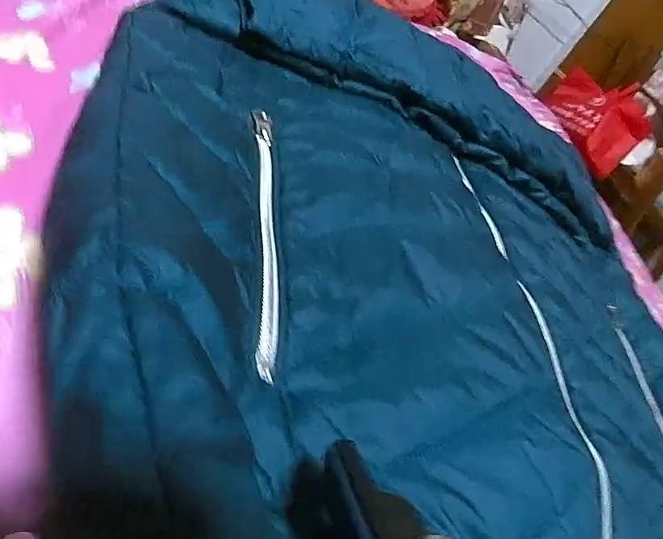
Q1. Range to the surface at (x=370, y=130)?
A1. Around 12.7 inches.

Q2. Range to the surface at (x=505, y=311)?
A2. Around 10.0 inches.

Q3. Range to the surface at (x=486, y=305)?
A3. Around 9.6 inches.

Q4. Range to the surface at (x=540, y=176)?
A4. Around 17.3 inches.

Q5. Range to the surface at (x=6, y=354)?
A5. Around 4.7 inches.

Q6. Range to the surface at (x=83, y=362)?
A6. Around 4.3 inches.

